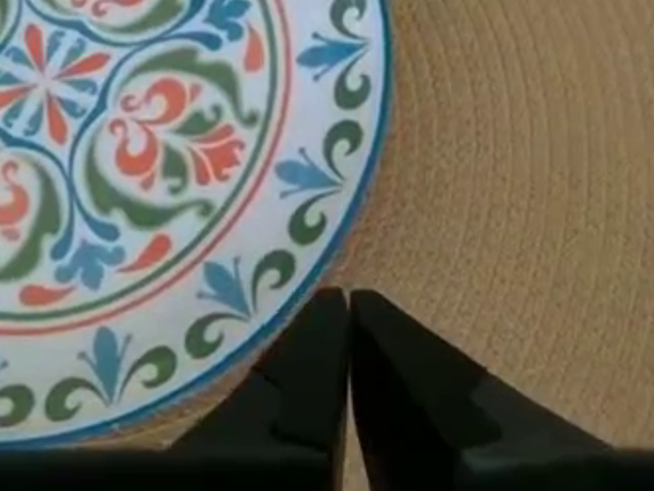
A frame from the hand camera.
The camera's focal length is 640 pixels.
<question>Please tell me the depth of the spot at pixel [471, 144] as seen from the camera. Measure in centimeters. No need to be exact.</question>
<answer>18 centimeters from the camera.</answer>
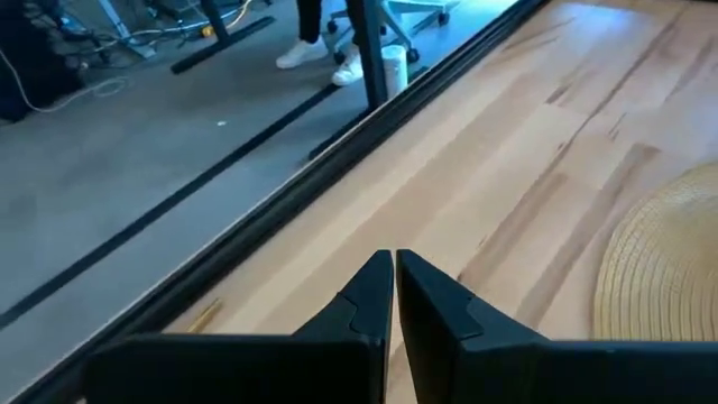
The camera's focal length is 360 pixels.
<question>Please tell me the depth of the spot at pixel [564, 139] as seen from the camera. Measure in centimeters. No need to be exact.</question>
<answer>33 centimeters from the camera.</answer>
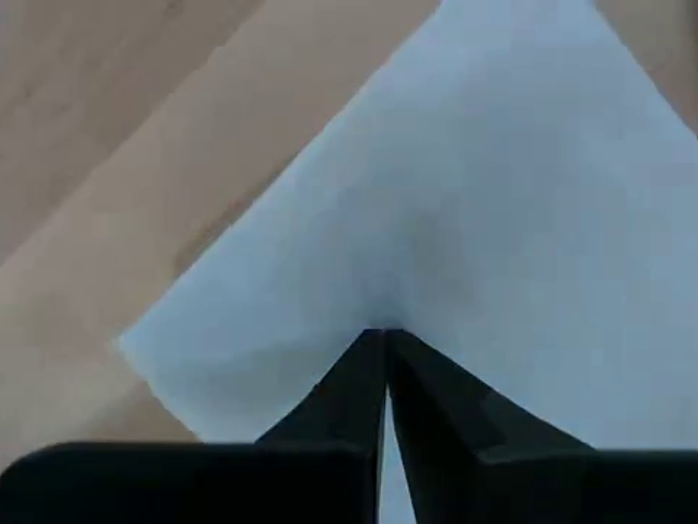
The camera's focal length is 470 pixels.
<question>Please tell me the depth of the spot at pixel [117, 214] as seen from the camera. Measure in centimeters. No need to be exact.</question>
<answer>11 centimeters from the camera.</answer>
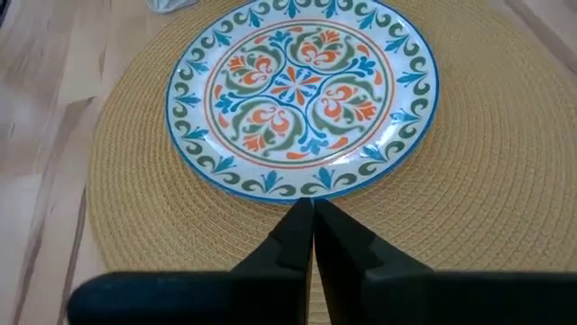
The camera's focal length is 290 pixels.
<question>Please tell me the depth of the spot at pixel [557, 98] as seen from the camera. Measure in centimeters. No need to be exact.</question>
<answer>21 centimeters from the camera.</answer>
